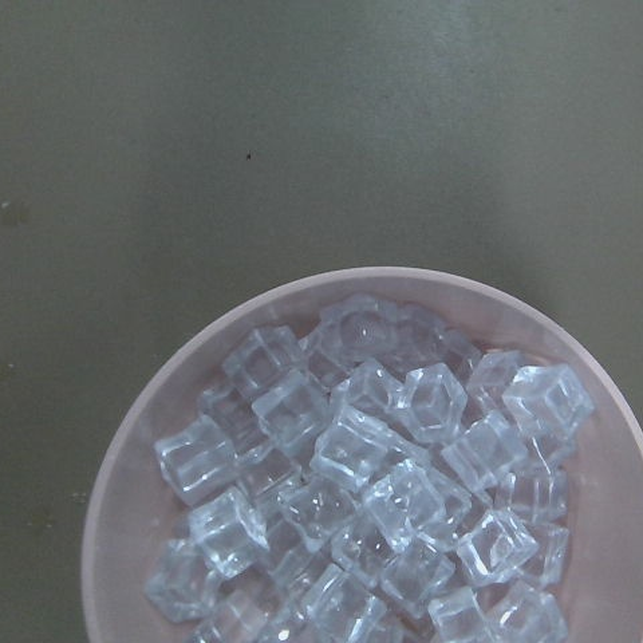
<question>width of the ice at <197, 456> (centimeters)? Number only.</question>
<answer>2.8</answer>
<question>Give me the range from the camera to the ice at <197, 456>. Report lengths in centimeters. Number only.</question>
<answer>23.7</answer>
